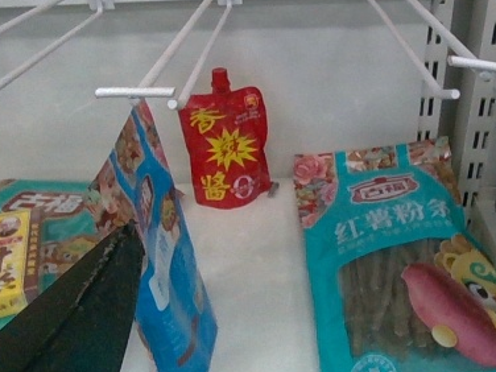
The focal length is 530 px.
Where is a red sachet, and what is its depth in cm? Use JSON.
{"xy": [224, 156], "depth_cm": 61.4}
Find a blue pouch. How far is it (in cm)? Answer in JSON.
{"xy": [166, 260], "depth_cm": 40.8}
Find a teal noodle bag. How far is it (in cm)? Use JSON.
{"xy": [429, 288], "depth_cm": 46.3}
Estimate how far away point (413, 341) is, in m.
0.43
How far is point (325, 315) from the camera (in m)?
0.48
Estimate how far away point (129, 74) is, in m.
0.61
